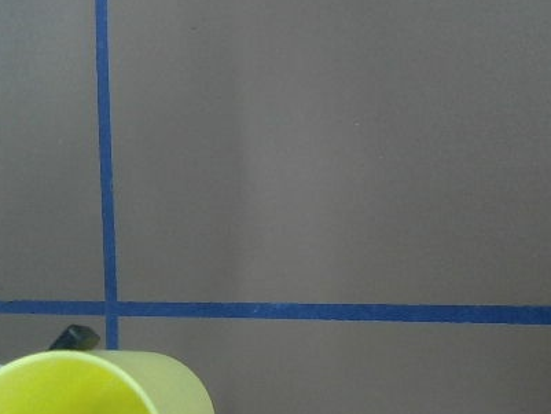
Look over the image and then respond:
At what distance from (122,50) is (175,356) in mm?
215

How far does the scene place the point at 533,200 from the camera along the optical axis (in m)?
0.346

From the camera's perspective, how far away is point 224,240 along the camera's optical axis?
0.414 m

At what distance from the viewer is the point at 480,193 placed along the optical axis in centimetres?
35.6

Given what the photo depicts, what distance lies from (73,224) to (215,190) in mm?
115

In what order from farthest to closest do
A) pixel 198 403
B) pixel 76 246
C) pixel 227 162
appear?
1. pixel 76 246
2. pixel 227 162
3. pixel 198 403

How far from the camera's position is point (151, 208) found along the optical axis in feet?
1.425

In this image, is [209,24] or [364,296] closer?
[364,296]

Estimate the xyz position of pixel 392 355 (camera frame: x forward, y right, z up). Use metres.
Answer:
(0.374, 0.068, -0.087)

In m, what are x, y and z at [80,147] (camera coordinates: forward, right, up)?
(0.456, -0.141, 0.043)

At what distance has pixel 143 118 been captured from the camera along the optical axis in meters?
0.437

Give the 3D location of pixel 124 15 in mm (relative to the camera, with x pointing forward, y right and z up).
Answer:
(444, -107, 135)

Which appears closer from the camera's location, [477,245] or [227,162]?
[477,245]

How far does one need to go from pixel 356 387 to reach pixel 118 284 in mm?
178

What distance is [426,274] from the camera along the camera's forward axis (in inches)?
14.44

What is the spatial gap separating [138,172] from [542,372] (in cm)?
28.0

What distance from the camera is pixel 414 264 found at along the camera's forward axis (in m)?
0.369

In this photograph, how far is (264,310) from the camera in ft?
1.322

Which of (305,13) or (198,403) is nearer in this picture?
(198,403)

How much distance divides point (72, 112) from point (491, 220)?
11.72 inches

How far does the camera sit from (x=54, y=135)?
465mm

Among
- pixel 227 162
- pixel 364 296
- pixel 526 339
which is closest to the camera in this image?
pixel 526 339

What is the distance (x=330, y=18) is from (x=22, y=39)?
242 millimetres
